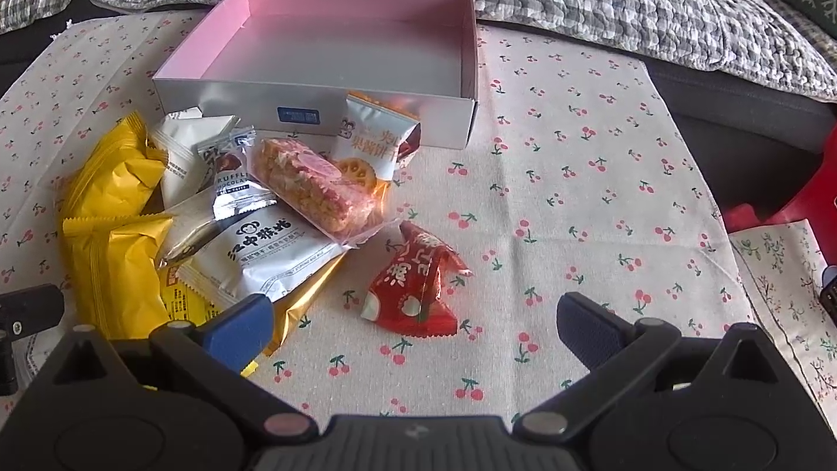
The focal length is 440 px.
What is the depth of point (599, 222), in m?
0.289
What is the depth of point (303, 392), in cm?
20.3
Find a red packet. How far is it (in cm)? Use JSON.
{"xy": [404, 298], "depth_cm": 22.0}
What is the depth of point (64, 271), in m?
0.236
